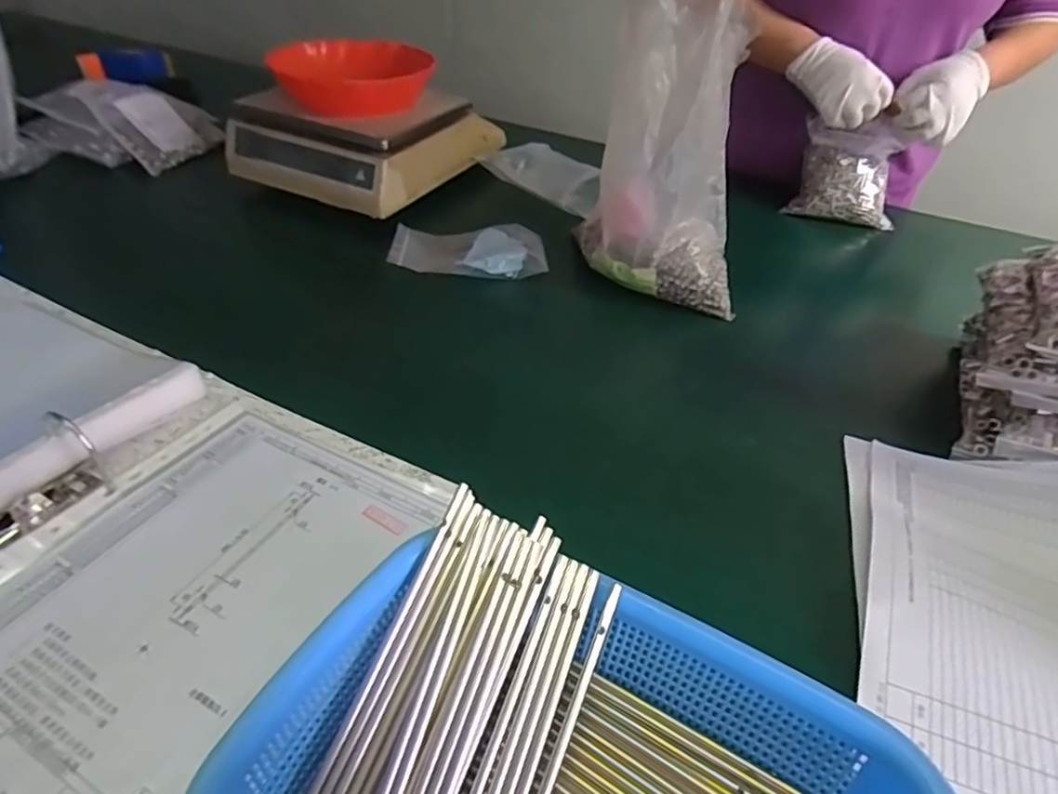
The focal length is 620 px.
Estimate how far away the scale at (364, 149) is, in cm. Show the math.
Endpoints: (224, 144), (505, 142)
Actual size ~ 39.9 cm
Apparent size = sqrt((505 - 224)**2 + (144 - 142)**2) = 281 px
Distance = focal length * actual size / apparent size = 620 * 39.9 / 281 = 88.0 cm
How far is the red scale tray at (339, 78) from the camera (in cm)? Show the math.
Endpoints: (265, 64), (435, 64)
Actual size ~ 23.3 cm
Apparent size = 435 - 265 = 170 px
Distance = focal length * actual size / apparent size = 620 * 23.3 / 170 = 85.0 cm
